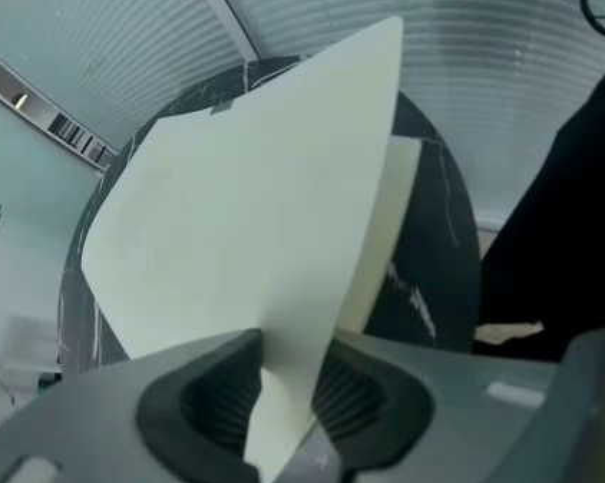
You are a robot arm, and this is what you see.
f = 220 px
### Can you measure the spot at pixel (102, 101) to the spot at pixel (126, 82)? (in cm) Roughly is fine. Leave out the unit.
23

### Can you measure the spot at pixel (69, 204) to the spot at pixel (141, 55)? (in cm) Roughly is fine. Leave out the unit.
169

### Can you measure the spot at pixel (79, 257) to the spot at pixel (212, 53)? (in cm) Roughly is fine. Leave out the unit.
58

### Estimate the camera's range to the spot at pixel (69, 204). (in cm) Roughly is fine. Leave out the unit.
115

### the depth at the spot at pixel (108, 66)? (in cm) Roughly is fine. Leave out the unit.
37

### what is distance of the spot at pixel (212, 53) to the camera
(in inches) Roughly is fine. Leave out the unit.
14

